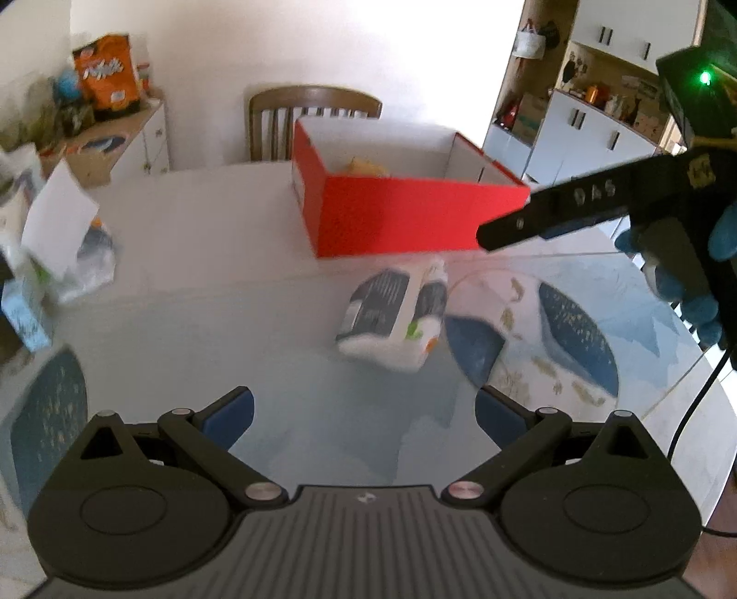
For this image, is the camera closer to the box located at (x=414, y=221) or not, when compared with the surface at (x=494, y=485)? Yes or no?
no
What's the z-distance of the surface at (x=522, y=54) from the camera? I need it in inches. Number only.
79.5
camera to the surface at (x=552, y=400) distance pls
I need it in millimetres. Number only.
313
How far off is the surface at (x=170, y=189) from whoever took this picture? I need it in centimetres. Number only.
45.3
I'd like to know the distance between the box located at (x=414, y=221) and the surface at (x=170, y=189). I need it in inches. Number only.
15.1
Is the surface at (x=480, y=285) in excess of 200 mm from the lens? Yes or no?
yes
